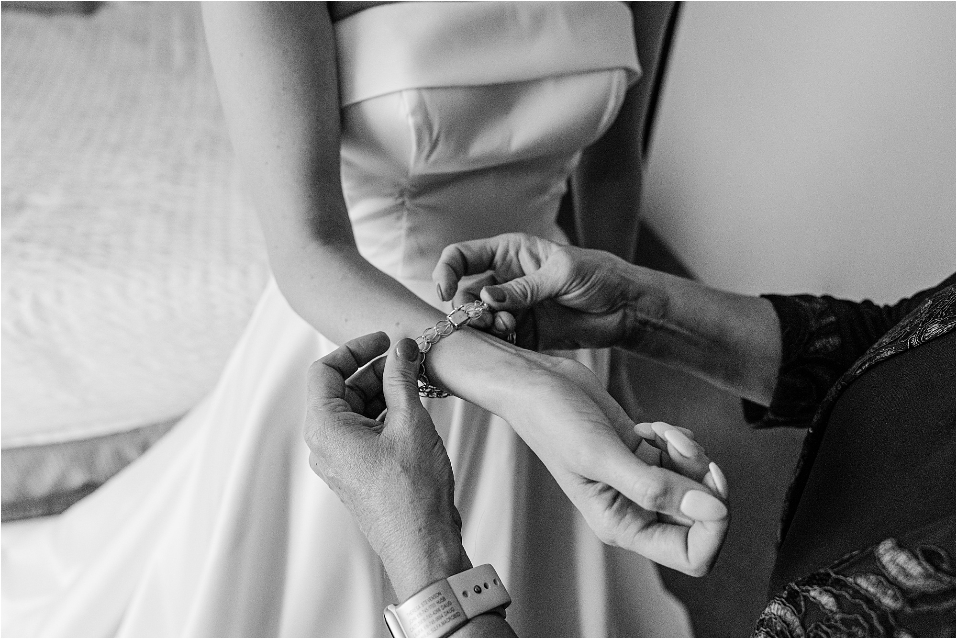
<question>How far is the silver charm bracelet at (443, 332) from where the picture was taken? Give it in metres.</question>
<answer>About 0.619 metres from the camera.</answer>
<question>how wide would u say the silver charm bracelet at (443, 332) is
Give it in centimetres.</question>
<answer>1.1 centimetres wide.</answer>
